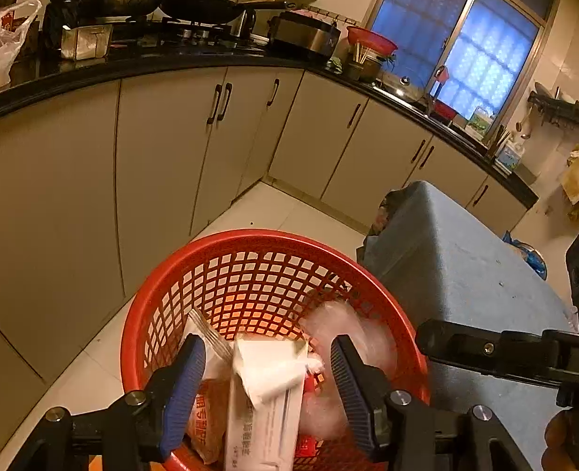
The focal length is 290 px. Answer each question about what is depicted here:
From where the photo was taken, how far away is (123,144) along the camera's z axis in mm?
516

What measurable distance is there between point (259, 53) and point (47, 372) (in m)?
1.225

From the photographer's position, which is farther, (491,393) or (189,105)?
(189,105)

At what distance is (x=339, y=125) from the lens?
1433 millimetres

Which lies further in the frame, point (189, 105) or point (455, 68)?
point (455, 68)

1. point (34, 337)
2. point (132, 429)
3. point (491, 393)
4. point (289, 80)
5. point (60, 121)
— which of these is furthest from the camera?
point (289, 80)

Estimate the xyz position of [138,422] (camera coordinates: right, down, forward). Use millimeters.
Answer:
(-42, 51, 60)

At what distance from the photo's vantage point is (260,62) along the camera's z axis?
2.858 ft

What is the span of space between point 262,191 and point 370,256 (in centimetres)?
114.0

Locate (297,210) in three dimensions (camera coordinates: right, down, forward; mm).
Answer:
(44, -142, 1664)

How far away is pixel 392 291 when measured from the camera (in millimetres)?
414

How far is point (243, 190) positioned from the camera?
162.6 centimetres

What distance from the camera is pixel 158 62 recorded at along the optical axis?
0.468 m

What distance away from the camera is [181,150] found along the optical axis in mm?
755

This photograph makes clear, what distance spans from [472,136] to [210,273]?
6.803ft

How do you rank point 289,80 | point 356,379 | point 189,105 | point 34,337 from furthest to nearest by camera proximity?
1. point 289,80
2. point 189,105
3. point 34,337
4. point 356,379

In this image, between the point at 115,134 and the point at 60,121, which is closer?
the point at 60,121

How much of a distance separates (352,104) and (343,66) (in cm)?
23.5

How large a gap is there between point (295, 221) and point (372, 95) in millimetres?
796

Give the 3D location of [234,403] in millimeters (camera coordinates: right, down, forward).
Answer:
(-37, 114, 171)

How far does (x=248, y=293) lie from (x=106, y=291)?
0.668m

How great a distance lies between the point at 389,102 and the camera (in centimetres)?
128.4

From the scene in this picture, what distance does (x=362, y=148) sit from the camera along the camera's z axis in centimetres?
145.5
